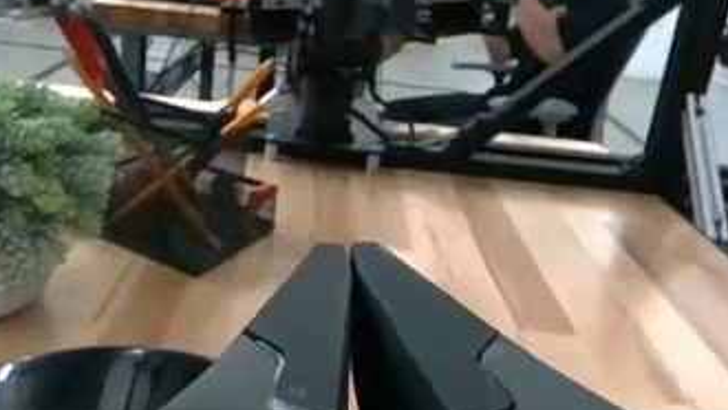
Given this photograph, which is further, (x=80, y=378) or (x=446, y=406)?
(x=80, y=378)

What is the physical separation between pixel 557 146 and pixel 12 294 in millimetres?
624

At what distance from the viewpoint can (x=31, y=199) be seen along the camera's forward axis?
36.7 cm

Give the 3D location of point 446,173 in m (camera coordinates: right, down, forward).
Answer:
(0.086, -0.035, 0.775)

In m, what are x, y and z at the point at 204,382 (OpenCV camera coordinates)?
(-0.015, 0.016, 0.065)

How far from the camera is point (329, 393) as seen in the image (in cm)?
6.3

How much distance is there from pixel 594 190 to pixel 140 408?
64.5 centimetres

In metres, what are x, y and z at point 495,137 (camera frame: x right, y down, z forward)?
(0.147, -0.078, 0.828)

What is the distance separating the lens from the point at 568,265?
601 millimetres

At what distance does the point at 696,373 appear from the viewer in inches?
18.85

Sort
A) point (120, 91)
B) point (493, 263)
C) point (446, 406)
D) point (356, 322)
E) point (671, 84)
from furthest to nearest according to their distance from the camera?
point (671, 84), point (493, 263), point (120, 91), point (356, 322), point (446, 406)

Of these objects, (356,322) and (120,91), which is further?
(120,91)

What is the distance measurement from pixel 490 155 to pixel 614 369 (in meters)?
0.355

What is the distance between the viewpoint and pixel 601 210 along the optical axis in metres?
0.731

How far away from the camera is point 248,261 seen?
20.89 inches

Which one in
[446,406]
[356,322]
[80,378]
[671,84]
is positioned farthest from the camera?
[671,84]

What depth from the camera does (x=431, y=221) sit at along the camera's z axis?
650 millimetres

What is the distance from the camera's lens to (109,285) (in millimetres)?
472

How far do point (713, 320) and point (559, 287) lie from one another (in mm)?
109

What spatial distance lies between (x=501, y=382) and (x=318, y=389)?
16mm

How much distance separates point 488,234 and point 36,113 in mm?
393

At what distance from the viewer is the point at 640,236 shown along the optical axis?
68.4 centimetres

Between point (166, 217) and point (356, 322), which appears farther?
point (166, 217)
